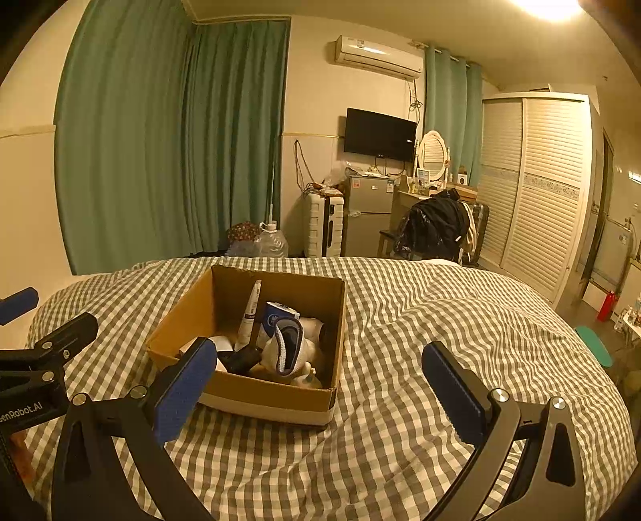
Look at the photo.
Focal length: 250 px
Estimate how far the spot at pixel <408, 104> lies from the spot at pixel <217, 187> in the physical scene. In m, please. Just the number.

2.08

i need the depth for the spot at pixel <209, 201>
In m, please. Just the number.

2.09

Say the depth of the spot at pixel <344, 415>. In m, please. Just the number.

0.27

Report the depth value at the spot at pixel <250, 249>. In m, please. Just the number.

1.85

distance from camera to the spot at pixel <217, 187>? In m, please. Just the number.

2.10

